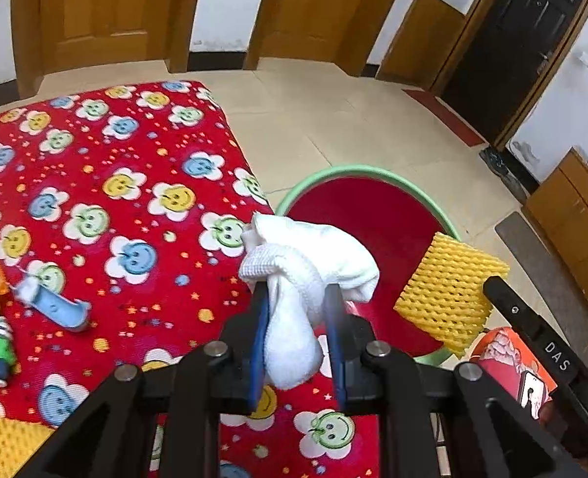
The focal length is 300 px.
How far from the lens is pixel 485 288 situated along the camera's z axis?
7.69 inches

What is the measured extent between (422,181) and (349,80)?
3.399 feet

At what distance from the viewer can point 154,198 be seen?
224mm

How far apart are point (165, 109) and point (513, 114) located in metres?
2.673

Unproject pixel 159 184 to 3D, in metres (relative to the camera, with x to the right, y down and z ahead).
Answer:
(-0.113, -0.044, 0.232)

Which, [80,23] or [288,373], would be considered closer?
[288,373]

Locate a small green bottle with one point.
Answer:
(1, 349)

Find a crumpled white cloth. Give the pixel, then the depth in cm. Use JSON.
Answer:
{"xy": [305, 278], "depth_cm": 11.4}

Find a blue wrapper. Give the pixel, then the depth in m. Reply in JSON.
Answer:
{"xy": [55, 307], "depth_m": 0.143}

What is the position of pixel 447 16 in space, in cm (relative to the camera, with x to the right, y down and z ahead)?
(128.4, -182.4, 176.4)

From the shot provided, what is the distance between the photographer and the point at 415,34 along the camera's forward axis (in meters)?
1.859

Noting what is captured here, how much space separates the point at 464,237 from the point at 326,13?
1.715 metres

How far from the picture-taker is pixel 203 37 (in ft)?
4.239

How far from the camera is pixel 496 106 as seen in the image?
198.9cm

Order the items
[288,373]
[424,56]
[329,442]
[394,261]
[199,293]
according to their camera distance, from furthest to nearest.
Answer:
[424,56], [394,261], [199,293], [329,442], [288,373]

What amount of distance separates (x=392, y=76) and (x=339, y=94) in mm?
850

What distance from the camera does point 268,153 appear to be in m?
1.203

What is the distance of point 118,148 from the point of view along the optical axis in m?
0.244

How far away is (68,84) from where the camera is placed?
1.107 meters

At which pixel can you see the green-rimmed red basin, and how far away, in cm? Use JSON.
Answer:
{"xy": [369, 204], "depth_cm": 38.8}

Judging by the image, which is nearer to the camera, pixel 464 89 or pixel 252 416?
pixel 252 416

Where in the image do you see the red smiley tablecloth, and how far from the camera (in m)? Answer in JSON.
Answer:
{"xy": [109, 194], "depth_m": 0.214}
